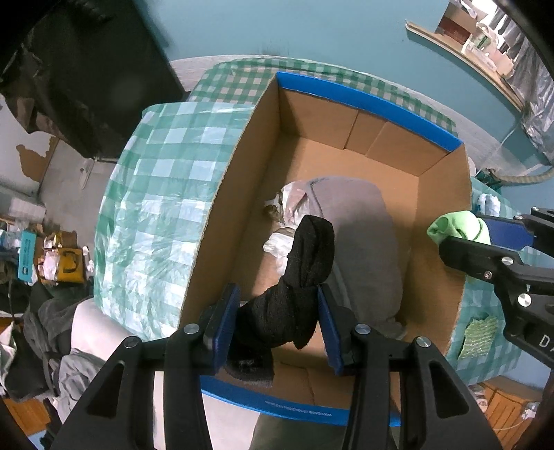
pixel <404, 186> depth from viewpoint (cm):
25.6
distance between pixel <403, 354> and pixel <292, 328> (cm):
5.3
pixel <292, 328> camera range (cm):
9.3
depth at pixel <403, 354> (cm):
6.1
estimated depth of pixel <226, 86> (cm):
70.1
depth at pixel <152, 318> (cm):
24.2
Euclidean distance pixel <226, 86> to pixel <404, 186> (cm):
79.4
